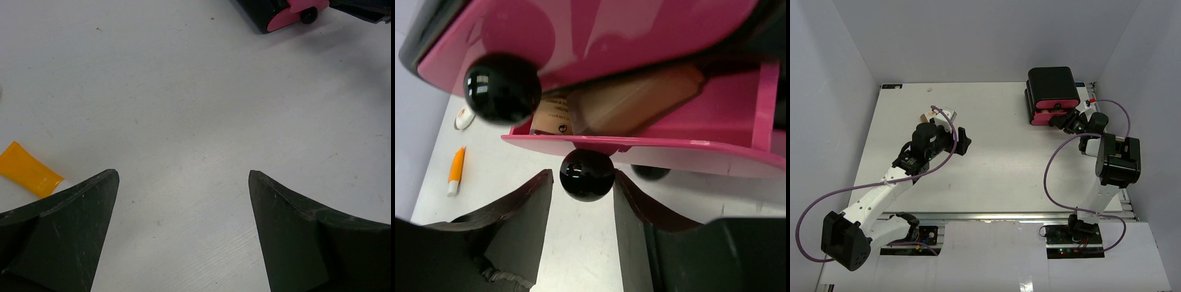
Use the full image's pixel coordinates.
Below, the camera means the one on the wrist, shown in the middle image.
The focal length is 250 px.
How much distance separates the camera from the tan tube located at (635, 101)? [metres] Roughly 0.122 metres from the viewpoint.
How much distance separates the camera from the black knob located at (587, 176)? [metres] Roughly 0.125 metres from the viewpoint.
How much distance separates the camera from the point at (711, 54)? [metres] Roughly 0.092 metres from the viewpoint.
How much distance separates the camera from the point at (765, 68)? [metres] Roughly 0.091 metres from the viewpoint.
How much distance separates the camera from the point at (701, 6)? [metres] Roughly 0.073 metres from the viewpoint.
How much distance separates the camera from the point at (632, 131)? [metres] Roughly 0.131 metres from the viewpoint.
